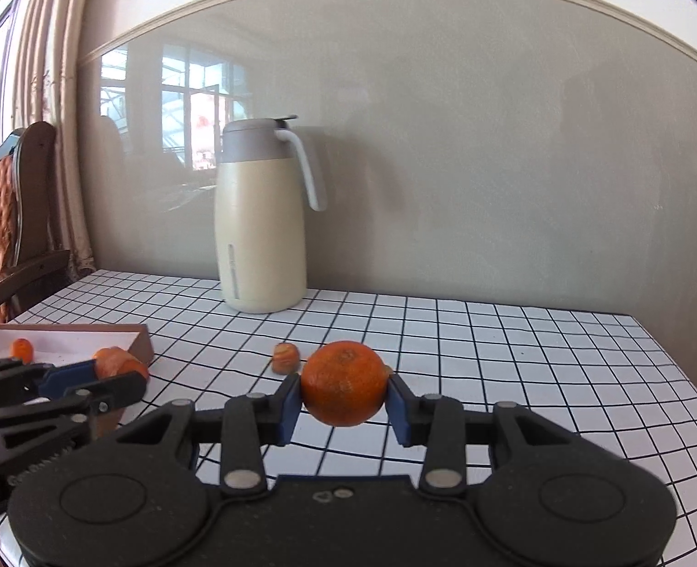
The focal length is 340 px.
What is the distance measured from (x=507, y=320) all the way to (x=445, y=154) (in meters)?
0.272

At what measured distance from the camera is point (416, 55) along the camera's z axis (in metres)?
0.446

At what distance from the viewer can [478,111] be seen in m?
0.459

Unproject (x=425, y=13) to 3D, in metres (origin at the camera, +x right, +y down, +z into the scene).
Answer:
(0.125, -0.435, 0.413)

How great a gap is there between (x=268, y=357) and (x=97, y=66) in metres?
0.838

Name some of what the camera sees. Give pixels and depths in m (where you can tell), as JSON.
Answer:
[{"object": "carrot chunk", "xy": [119, 363], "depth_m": 0.162}, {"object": "wooden chair", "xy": [9, 219]}]

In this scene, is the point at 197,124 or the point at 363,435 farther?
the point at 197,124

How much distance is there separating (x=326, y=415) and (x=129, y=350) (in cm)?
29.8

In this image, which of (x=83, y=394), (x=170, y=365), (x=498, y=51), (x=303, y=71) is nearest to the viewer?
(x=83, y=394)

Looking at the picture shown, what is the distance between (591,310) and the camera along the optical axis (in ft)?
1.693

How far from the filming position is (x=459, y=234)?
53.3 centimetres

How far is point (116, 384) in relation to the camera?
14.5cm

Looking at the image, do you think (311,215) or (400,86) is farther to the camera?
(311,215)

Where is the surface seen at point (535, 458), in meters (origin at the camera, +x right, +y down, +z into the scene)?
(0.040, 0.036, 0.057)

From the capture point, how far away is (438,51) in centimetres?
43.5

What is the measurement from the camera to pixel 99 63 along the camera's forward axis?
1.763 feet

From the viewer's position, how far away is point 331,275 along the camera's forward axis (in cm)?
60.4

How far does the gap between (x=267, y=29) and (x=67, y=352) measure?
2.000 ft
